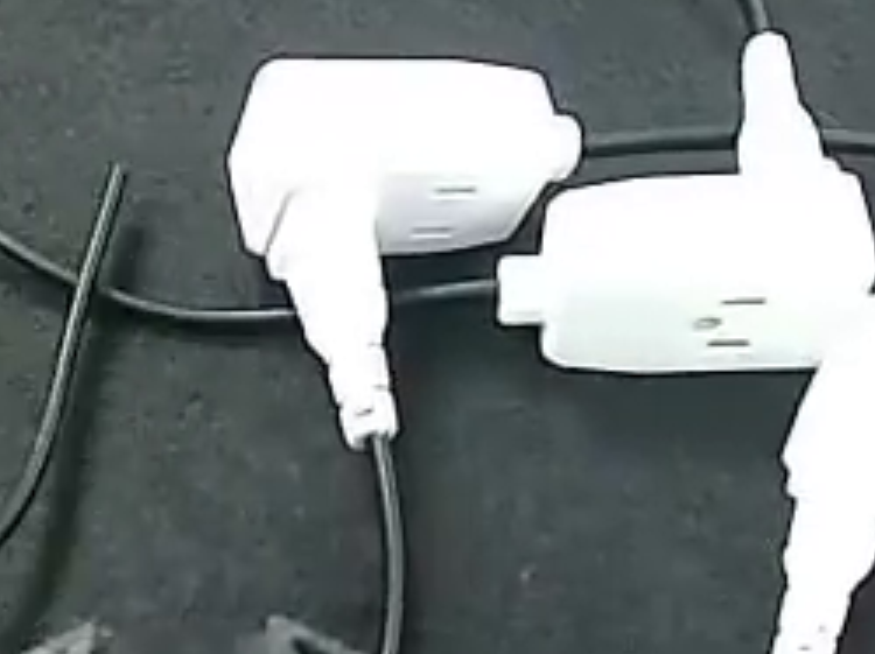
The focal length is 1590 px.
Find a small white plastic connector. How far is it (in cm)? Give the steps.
Location: (677, 271)
Edges: (576, 366), (831, 164)
Apparent size = √((831 - 576)² + (366 - 164)²) = 325 px
Real size ≈ 5.0 cm
Depth = focal length × real size / apparent size = 1590 × 5.0 / 325 = 24.5 cm
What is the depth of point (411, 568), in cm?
23.9
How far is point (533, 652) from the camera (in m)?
0.232
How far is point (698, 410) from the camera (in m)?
0.255
